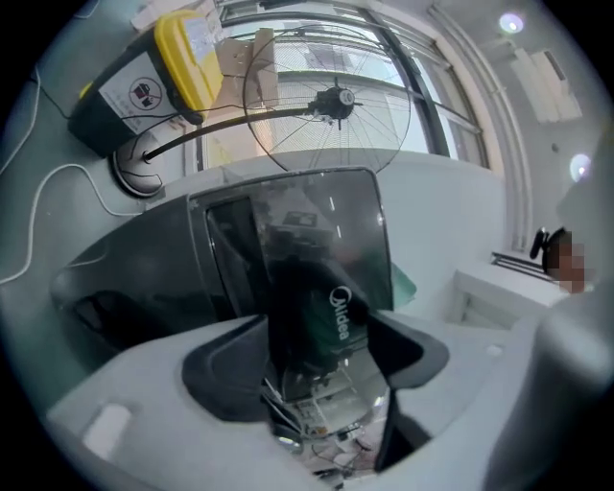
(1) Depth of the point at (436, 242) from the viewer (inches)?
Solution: approximately 40.6 in
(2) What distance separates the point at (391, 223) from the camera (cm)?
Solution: approximately 92.5 cm
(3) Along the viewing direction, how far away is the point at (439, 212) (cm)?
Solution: approximately 99.2 cm
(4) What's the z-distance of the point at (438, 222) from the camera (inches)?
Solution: approximately 39.6 in
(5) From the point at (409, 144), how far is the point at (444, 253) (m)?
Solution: approximately 1.181 m
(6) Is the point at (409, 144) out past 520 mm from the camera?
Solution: yes
